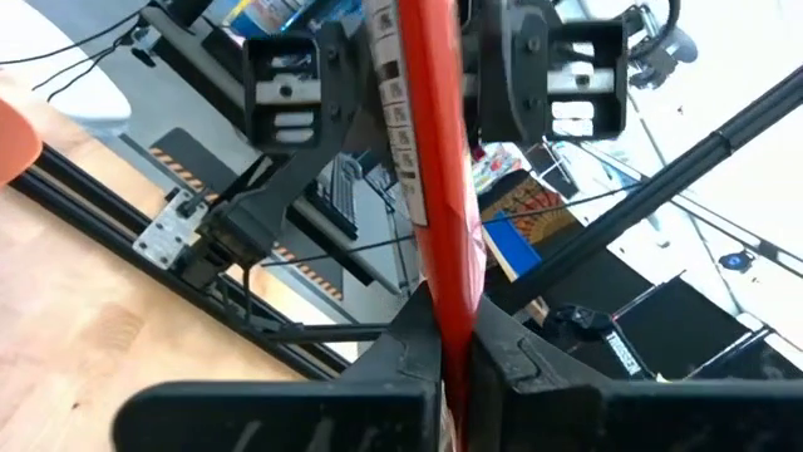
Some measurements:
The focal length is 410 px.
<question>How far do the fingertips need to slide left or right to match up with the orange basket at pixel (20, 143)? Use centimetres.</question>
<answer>left 35.1cm</answer>
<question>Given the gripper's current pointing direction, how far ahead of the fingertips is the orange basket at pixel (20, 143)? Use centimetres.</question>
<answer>26.3cm</answer>
